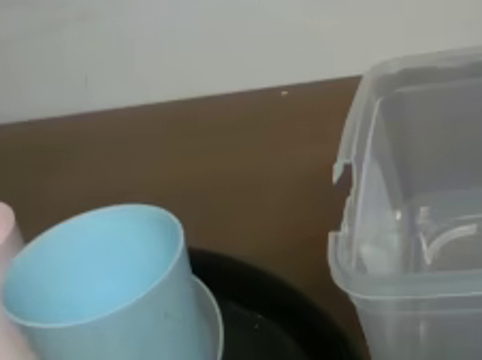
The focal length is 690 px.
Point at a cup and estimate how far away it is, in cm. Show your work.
Position in the image: (124, 312)
Edges: (31, 344), (196, 308)
Size in the image = √((196 - 31)² + (344 - 308)²) = 169 px
Actual size ≈ 6.3 cm
Distance from the camera = focal length × actual size / size in the image = 690 × 6.3 / 169 = 25.7 cm
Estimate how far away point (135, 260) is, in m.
0.31
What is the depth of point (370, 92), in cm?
33.4
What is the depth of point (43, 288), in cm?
29.9
